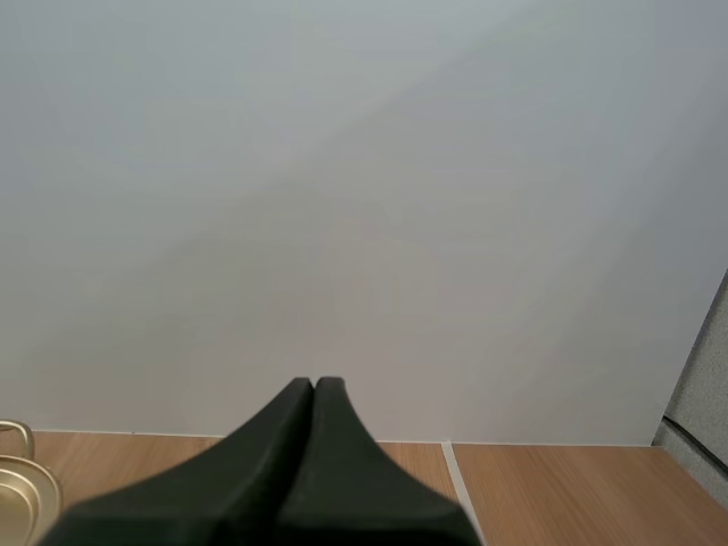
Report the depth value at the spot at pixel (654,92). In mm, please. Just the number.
368

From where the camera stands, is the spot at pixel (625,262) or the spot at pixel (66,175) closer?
spot at pixel (66,175)

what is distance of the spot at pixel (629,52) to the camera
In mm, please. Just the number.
355

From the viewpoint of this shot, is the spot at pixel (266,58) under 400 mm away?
Yes

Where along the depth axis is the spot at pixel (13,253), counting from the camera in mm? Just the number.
397

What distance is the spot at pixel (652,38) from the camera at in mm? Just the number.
351

